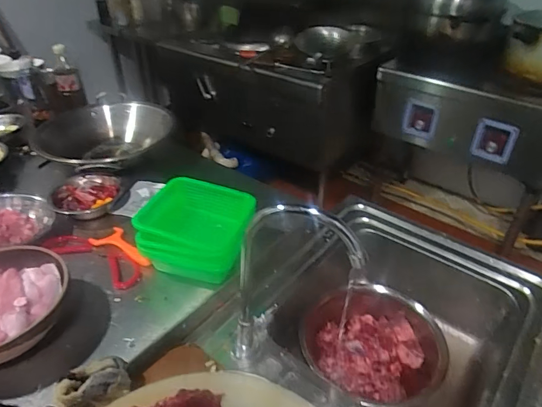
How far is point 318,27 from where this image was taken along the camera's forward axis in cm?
215.8

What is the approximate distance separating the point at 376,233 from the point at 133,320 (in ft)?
1.907

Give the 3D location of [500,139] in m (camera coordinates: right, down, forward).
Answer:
(0.954, -0.265, 1.717)

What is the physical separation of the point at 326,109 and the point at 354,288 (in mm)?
1254

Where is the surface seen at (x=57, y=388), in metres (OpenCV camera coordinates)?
(-0.281, 0.244, 0.547)

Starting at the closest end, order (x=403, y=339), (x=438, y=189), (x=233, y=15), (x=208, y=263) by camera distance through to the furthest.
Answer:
(x=208, y=263) < (x=403, y=339) < (x=233, y=15) < (x=438, y=189)

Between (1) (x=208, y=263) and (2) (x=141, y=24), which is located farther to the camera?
(2) (x=141, y=24)

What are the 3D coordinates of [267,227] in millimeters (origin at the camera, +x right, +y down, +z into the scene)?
(-7, 52, 898)

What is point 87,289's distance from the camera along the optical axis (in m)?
0.762

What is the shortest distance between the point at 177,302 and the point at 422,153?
5.547 ft

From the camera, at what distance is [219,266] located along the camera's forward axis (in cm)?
70.5

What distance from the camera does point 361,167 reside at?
2.566 metres

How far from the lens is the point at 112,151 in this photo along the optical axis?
1154mm

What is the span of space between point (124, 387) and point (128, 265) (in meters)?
0.266

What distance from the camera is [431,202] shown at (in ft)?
7.872

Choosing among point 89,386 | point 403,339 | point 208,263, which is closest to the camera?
point 89,386

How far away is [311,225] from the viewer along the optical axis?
948mm

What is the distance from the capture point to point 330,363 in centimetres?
74.4

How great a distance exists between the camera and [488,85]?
1803 millimetres

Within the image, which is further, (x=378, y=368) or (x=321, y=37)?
(x=321, y=37)

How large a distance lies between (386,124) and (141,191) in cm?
140.2

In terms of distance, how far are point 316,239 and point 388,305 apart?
0.206 meters
